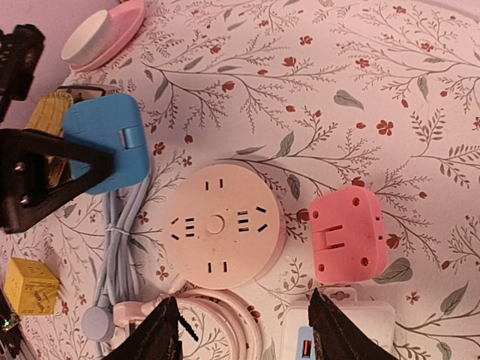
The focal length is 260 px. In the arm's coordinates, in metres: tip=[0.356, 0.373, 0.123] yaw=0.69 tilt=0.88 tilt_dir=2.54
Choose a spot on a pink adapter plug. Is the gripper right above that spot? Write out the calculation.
Pink adapter plug: pixel (350, 249)
Spot straight below the gripper: (287, 292)
Gap right in the picture ≈ 0.049 m
Gap up in the picture ≈ 0.027 m
Picture right, in the arm's axes = (cos(yaw), sin(yaw)) = (cos(0.69), sin(0.69)) = (0.771, 0.637)
Picture up, in the arm's axes = (-sin(yaw), cos(yaw)) = (-0.637, 0.771)
Move = gap right · picture right + gap up · picture up = 0.049 · (0.771, 0.637) + 0.027 · (-0.637, 0.771) = (0.021, 0.052) m
New position = tip + move = (0.356, 0.373) + (0.021, 0.052) = (0.377, 0.425) m
Distance to move = √(0.021² + 0.052²) = 0.056 m
Lined up (within 0.02 m)? 0.056 ≥ 0.02, so no
